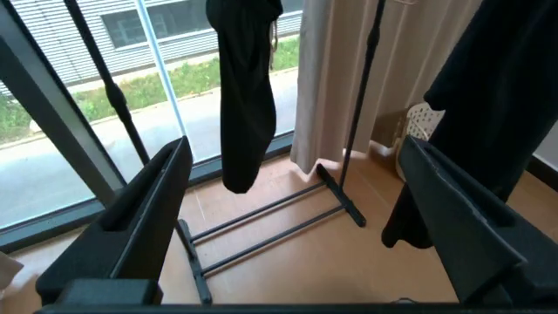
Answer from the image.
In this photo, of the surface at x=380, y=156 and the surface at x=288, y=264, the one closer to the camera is the surface at x=288, y=264.
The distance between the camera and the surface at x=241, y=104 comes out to 23 inches.
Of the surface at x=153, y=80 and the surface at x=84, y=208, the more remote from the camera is the surface at x=84, y=208.
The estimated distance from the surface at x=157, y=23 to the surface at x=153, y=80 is 9 inches.
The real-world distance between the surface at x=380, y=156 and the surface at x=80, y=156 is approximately 59 inches.
